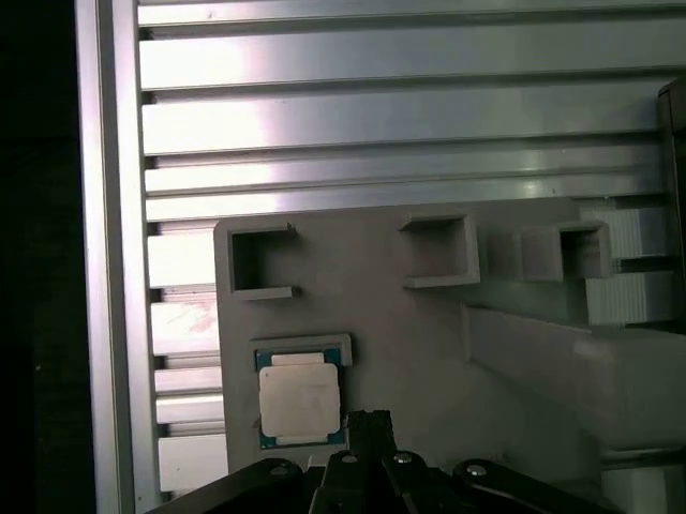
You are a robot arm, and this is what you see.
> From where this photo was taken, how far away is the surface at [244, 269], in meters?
0.228m, roughly.
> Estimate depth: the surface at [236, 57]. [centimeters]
25.6cm, roughly.
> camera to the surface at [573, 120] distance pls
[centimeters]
Somewhere near 26.1cm.
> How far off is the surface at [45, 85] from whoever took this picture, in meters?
1.064m, roughly.
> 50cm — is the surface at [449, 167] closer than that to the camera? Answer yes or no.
yes
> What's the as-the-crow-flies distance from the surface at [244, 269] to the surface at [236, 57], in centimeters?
I get 13.2cm.
